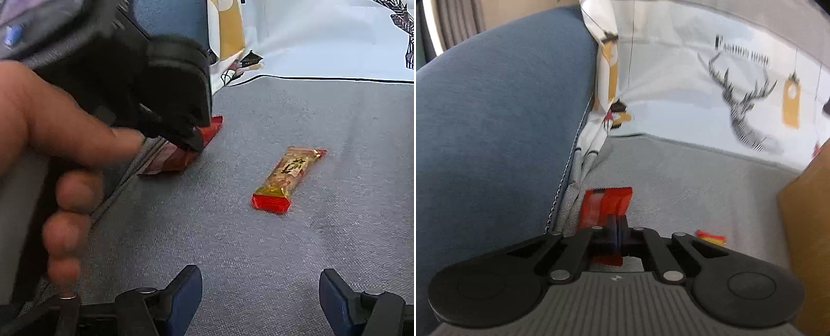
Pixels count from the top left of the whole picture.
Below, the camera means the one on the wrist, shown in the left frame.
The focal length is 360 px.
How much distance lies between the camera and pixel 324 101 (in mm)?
327

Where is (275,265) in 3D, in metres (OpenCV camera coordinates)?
(0.039, 0.057, 0.201)

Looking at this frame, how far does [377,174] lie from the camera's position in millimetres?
233

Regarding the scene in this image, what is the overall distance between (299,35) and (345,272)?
364 millimetres

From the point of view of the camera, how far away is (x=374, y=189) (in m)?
0.223

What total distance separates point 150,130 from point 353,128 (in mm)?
164

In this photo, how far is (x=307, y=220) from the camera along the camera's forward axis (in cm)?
22.1

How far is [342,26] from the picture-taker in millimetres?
421

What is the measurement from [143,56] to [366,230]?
6.34 inches

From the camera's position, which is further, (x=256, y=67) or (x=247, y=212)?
(x=256, y=67)

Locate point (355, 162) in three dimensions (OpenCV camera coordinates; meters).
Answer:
(0.109, -0.005, 0.249)

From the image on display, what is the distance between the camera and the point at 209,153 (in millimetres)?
312

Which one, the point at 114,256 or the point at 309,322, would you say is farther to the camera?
the point at 114,256

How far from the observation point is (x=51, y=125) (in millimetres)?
133

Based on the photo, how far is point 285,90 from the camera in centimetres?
36.8

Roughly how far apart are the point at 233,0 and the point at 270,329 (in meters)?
0.395

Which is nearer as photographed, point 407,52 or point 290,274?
point 290,274
